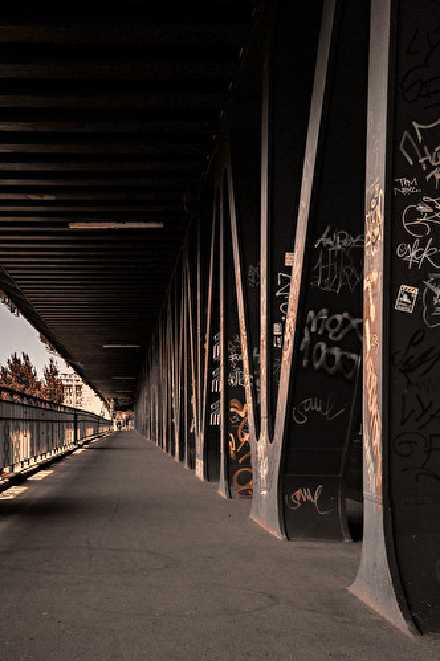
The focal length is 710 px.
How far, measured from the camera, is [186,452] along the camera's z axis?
18.6 m

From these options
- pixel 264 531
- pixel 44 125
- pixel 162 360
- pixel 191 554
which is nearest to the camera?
pixel 191 554

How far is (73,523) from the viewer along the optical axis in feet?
26.7

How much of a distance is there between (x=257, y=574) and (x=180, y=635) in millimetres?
1804

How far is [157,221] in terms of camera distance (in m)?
15.5

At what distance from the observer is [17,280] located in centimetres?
2161

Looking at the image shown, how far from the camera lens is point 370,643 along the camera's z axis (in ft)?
12.7

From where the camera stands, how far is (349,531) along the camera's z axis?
754 centimetres

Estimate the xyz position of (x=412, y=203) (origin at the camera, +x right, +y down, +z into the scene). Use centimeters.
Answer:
(116, -75, 470)

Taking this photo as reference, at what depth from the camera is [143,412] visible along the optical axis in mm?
52304

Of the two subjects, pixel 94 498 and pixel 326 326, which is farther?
pixel 94 498

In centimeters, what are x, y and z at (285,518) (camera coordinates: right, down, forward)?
(69, 200, 745)

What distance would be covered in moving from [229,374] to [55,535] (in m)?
4.67

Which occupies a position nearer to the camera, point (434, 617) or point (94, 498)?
point (434, 617)

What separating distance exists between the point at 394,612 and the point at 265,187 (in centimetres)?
524

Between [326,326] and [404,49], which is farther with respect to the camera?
[326,326]

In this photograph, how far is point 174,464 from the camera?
65.0 ft

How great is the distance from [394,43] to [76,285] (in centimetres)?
1924

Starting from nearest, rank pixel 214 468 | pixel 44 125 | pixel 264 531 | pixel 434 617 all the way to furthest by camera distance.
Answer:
pixel 434 617, pixel 264 531, pixel 44 125, pixel 214 468

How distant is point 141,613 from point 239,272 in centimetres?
638

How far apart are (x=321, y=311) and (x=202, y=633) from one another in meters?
3.92

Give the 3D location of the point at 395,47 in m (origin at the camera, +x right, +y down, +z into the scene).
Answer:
(1.03, -1.68, 4.74)

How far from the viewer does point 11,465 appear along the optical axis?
1541cm
